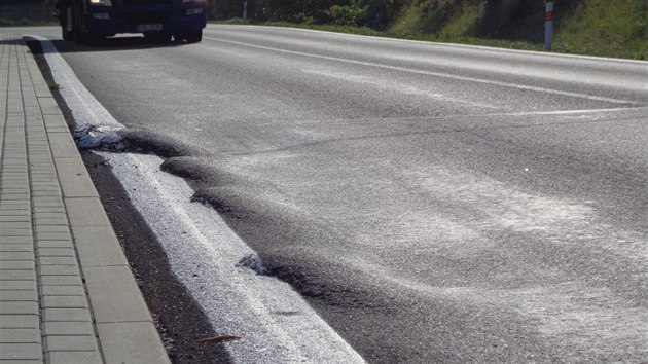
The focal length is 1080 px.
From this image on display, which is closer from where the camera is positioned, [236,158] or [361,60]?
[236,158]

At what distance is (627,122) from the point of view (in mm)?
9055

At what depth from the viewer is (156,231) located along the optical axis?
5703 mm

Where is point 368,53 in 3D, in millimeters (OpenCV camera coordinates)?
(808, -2313, 19547)

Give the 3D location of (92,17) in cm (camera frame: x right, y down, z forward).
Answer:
(-488, -345, 2278)

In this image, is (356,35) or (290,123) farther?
(356,35)

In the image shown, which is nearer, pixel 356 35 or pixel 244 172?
pixel 244 172

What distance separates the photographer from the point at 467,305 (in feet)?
14.3

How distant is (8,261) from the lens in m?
4.76

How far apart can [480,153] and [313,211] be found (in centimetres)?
206

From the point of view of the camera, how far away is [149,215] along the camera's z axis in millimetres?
6102

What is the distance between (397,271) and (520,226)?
41.4 inches

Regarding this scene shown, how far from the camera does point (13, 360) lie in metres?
3.56

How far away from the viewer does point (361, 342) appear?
394cm

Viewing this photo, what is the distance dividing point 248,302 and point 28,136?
4577 mm

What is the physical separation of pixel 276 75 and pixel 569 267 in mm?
10496

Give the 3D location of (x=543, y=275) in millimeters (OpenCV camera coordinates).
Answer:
(961, 407, 4734)

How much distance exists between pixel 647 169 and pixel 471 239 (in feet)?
6.95

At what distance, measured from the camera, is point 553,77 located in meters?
13.6

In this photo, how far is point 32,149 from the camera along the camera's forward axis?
781 centimetres

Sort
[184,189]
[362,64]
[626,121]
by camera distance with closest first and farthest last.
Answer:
[184,189]
[626,121]
[362,64]

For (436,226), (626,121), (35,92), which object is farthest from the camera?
(35,92)

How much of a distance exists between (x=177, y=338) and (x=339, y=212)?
226 centimetres
